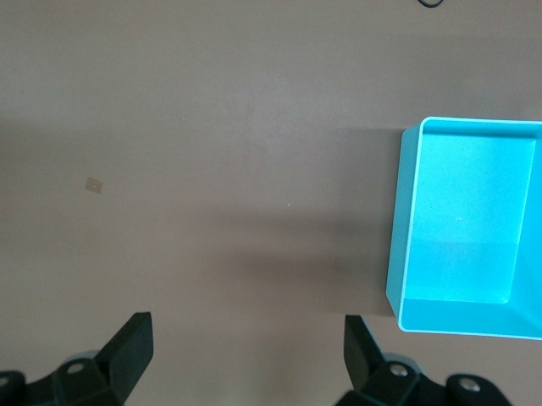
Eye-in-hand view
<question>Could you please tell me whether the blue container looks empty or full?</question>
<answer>The part of the container in view looks empty.</answer>
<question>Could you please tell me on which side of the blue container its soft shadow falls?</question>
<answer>The shadow falls mainly on the left side of the container.</answer>
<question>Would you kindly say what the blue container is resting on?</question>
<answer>A smooth greyish surface</answer>
<question>Of pixel (176, 386) and pixel (418, 51), which one is farther from the camera?</question>
<answer>pixel (176, 386)</answer>
